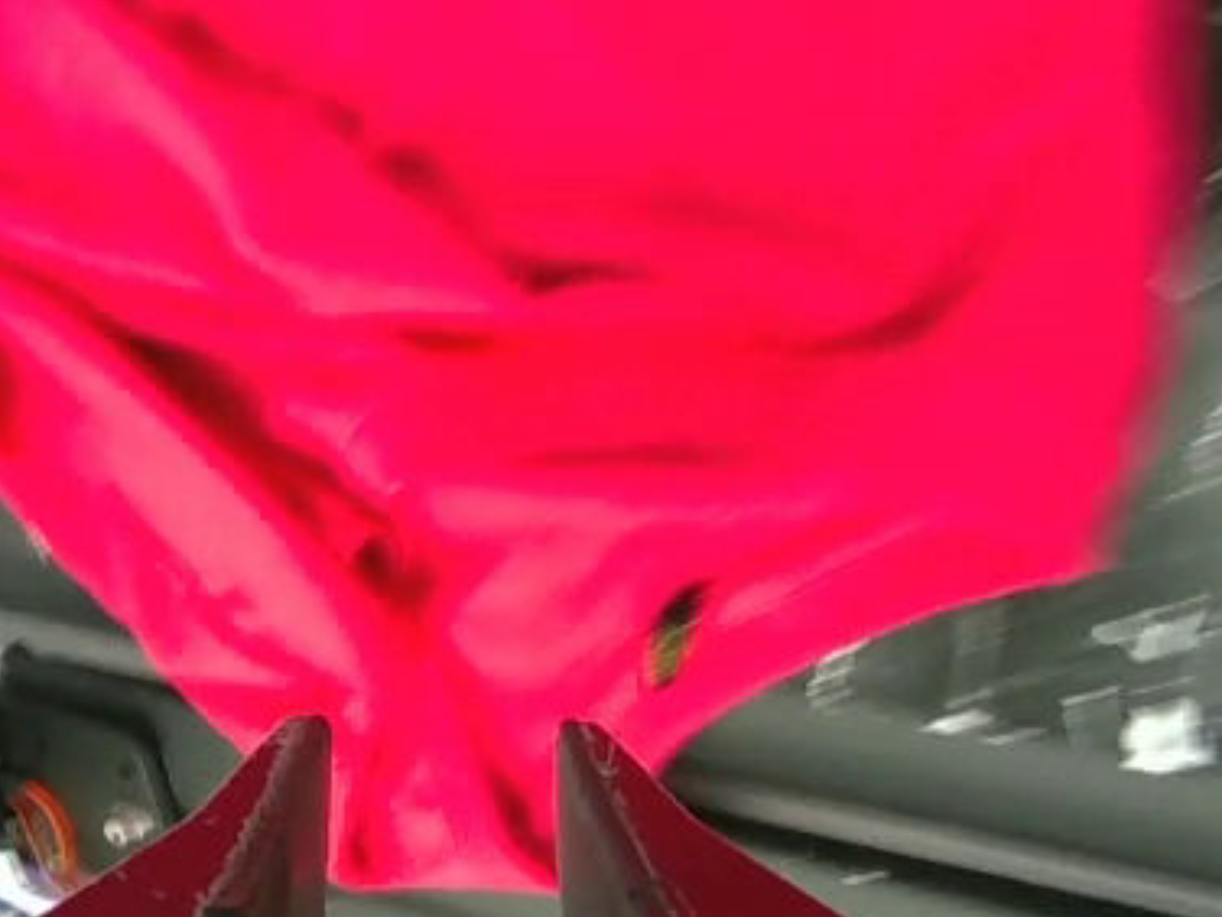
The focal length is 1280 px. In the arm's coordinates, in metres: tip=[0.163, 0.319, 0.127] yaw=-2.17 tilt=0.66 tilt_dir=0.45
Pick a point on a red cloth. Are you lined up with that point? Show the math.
Red cloth: at (446, 229)
Going straight down, the gripper lands at: (770, 434)
Error right in the picture ≈ -0.064 m
Error up in the picture ≈ 0.026 m
Picture right, in the arm's axes = (cos(yaw), sin(yaw)) = (cos(-2.17), sin(-2.17)) = (-0.564, -0.826)
Picture up, in the arm's axes = (-sin(yaw), cos(yaw)) = (0.826, -0.564)
Move = error right * picture right + error up * picture up = -0.064 * (-0.564, -0.826) + 0.026 * (0.826, -0.564) = (0.058, 0.038) m
New position = tip + move = (0.163, 0.319) + (0.058, 0.038) = (0.221, 0.357) m
Length of the move = sqrt(0.058^2 + 0.038^2) = 0.069 m
Lined up (within 0.02 m)? 0.069 >= 0.02, so no
